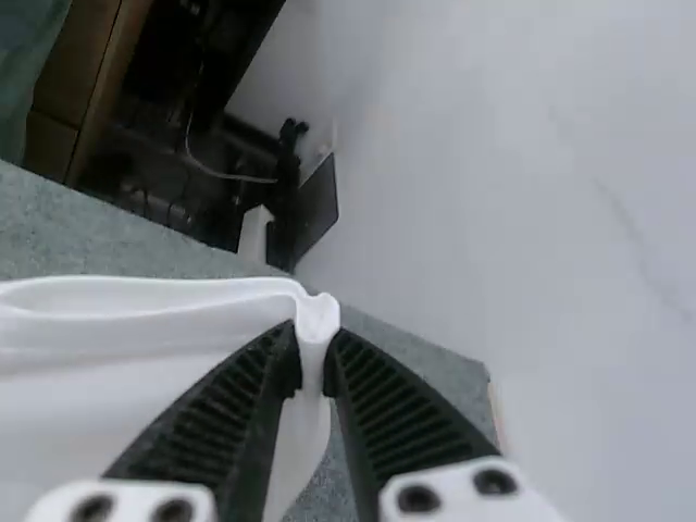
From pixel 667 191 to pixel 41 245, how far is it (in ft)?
1.910

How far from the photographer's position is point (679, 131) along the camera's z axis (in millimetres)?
519

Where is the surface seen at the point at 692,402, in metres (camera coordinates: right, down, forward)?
(0.303, 0.128, 0.427)

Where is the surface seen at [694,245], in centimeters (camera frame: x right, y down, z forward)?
(33.5, -0.9, 47.1)

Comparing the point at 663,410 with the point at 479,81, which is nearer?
the point at 663,410

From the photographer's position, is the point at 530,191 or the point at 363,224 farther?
the point at 363,224

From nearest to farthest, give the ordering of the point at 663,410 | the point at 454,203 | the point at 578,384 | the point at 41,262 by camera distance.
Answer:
the point at 41,262, the point at 663,410, the point at 578,384, the point at 454,203

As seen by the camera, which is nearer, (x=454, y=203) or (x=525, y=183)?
(x=525, y=183)

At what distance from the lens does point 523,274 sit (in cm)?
62.7

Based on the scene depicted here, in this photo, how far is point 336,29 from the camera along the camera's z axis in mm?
1371

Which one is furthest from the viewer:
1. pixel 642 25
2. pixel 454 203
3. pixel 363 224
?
pixel 363 224

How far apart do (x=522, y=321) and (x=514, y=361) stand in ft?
0.163

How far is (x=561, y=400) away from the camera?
526 mm

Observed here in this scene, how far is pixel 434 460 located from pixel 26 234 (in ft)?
1.296

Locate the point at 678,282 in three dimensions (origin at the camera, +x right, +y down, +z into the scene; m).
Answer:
(0.319, 0.026, 0.471)

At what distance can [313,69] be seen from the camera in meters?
1.464

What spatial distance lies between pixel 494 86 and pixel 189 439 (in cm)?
84.2

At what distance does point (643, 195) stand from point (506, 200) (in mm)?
192

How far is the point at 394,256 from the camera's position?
87.1 cm

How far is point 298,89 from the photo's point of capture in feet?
4.996

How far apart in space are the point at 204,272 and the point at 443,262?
0.414 meters

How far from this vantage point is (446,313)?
0.715 metres

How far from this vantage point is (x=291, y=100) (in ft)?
5.101
